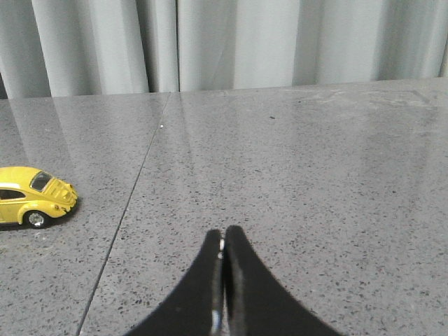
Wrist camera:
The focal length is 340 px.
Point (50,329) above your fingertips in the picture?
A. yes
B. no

B

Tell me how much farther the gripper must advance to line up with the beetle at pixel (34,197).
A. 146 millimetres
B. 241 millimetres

A

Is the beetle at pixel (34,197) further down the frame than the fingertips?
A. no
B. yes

A

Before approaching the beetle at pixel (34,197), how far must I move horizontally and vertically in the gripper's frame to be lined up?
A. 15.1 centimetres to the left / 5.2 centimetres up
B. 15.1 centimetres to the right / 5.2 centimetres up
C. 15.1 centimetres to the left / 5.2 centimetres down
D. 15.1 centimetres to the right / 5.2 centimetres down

C

